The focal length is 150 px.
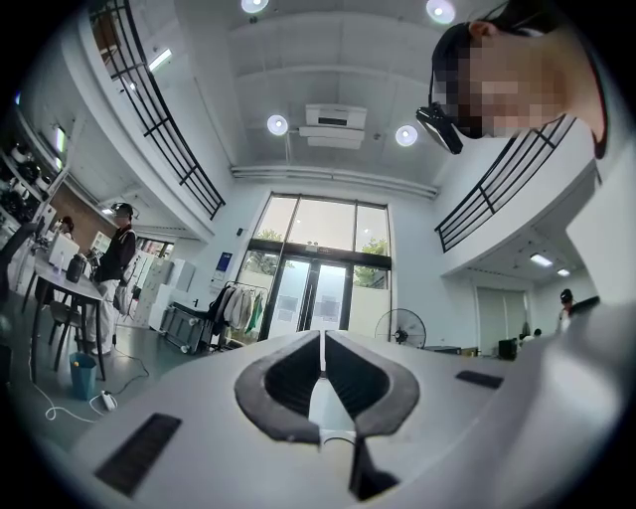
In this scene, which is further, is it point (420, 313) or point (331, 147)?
point (331, 147)

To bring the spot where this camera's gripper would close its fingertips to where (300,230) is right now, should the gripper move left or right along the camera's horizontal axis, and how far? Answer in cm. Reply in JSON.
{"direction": "left", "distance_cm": 46.7}

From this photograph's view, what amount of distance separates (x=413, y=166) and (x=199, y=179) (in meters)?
6.00

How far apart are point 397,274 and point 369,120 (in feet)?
13.11

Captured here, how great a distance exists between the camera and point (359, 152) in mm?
3903

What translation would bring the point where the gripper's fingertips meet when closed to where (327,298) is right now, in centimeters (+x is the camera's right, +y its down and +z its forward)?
(17.1, 84.3, 291.7)

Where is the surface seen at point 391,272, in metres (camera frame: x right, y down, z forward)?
(1.647, 0.396, 3.210)

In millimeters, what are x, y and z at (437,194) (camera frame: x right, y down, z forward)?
(3399, -1755, 3447)

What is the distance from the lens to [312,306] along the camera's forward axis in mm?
2959

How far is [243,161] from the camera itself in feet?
13.51

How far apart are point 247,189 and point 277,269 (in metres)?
2.75

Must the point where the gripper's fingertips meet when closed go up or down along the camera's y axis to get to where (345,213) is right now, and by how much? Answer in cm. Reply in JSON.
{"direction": "up", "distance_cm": 121.4}

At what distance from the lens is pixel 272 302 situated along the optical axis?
116.77 inches

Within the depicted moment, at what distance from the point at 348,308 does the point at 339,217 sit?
2.33m

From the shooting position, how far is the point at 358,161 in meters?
4.16

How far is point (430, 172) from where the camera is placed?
3.44 metres

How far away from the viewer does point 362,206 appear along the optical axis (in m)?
4.10

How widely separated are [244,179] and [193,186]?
1829mm

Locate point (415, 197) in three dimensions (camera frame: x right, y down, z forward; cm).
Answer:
(282.1, -169.7, 375.2)

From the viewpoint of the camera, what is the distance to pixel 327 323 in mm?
2819

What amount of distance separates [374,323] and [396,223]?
248.4 cm

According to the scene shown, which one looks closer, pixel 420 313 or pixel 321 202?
pixel 420 313

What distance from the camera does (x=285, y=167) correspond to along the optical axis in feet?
12.12

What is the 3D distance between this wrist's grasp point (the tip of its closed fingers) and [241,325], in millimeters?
2980
